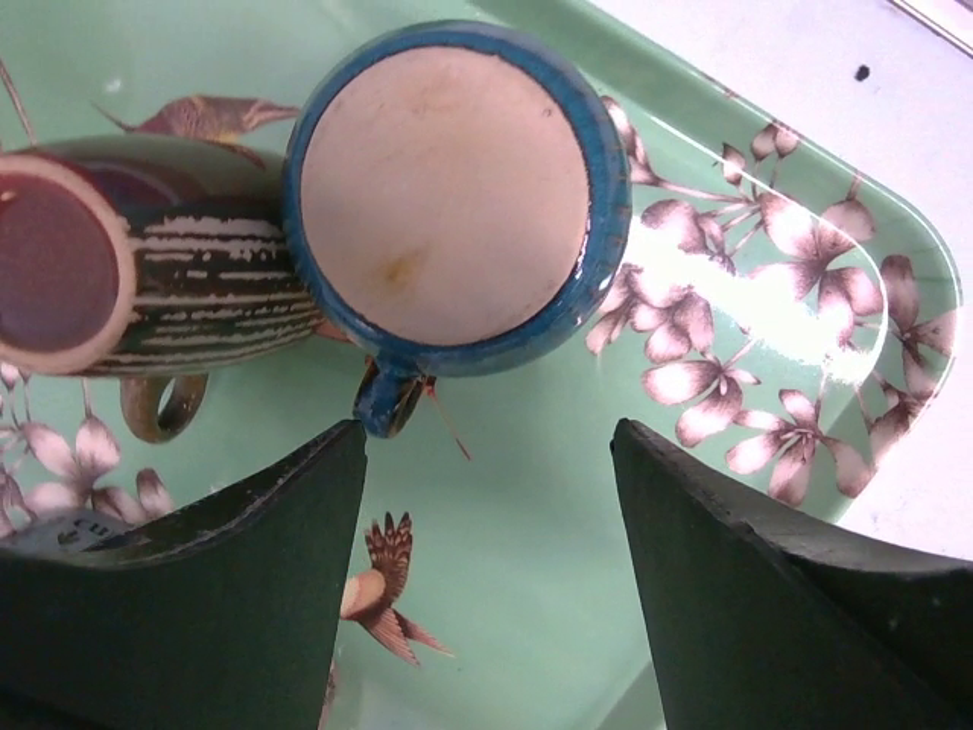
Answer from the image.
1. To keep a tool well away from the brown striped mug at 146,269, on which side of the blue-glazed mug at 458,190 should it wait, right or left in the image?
Right.
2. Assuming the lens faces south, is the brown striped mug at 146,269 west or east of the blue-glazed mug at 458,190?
East.
